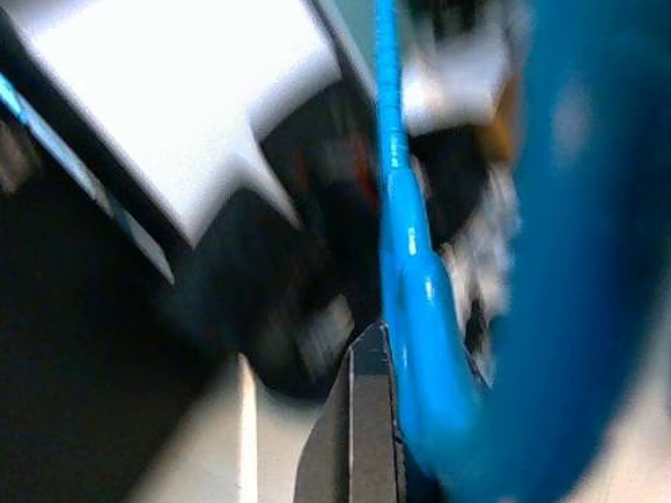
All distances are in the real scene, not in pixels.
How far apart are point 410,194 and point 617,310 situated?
0.059 m

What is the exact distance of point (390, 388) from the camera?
78mm

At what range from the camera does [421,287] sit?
3.10 inches

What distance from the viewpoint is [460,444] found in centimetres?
6.1

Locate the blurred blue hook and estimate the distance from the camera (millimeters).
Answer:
[409, 264], 87 millimeters

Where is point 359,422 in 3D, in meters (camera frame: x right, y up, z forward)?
(0.003, -0.023, 0.073)

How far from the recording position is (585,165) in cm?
5.0

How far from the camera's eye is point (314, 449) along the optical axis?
0.244 ft

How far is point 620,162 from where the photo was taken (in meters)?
0.049

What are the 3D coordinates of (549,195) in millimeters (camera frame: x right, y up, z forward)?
(20, 5, 51)

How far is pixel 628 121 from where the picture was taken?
0.048 metres

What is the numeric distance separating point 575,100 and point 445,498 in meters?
0.049

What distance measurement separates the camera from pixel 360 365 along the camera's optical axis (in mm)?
84

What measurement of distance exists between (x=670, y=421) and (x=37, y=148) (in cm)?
122.0
